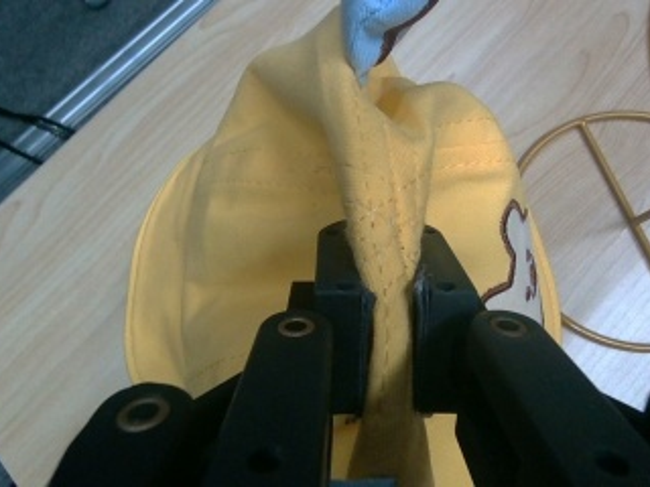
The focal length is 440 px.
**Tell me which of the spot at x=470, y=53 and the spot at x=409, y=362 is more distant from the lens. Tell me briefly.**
the spot at x=470, y=53

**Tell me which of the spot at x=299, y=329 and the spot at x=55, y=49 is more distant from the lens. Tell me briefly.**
the spot at x=55, y=49

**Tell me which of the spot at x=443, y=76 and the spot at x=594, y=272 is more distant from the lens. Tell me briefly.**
the spot at x=443, y=76

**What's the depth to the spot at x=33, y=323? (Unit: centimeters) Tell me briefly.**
Roughly 31.9 centimeters from the viewpoint.

